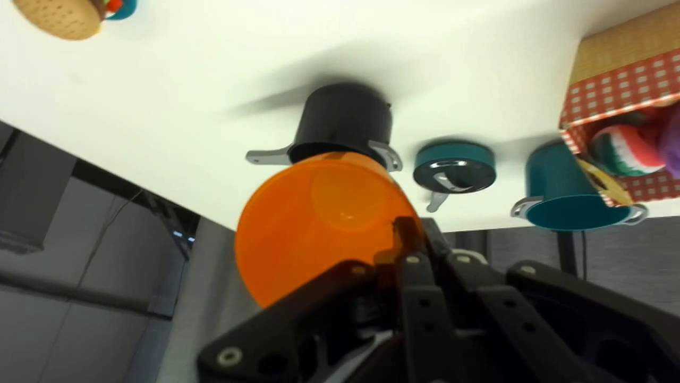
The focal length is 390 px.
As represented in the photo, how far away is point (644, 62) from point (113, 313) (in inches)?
122.75

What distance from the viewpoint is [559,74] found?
384mm

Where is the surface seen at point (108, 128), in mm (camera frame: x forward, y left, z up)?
(590, 353, 97)

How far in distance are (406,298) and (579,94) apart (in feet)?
0.928

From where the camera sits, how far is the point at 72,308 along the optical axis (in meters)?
2.479

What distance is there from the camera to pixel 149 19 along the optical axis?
1.254 feet

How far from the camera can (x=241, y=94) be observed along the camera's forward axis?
0.474 m

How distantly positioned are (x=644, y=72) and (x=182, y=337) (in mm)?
1859

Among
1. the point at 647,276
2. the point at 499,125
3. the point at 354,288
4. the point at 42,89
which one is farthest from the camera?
the point at 647,276

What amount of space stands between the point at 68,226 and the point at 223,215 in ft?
7.462

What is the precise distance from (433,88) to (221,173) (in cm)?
42.5

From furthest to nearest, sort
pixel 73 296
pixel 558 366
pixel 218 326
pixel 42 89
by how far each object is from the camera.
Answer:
pixel 73 296, pixel 218 326, pixel 42 89, pixel 558 366

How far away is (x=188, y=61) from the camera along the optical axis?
430mm

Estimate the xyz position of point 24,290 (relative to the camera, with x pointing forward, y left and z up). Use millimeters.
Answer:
(2305, 1874, -580)

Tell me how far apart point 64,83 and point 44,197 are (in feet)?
7.008

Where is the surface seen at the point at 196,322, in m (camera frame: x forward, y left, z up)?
(1.715, 0.640, -0.572)

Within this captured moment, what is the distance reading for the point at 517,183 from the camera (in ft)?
1.968

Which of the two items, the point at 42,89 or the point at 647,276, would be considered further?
the point at 647,276

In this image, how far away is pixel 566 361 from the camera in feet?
0.247

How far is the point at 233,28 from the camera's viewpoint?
38.1 centimetres

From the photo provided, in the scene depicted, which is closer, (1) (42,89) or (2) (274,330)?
(2) (274,330)

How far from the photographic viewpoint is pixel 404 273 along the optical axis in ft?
0.390
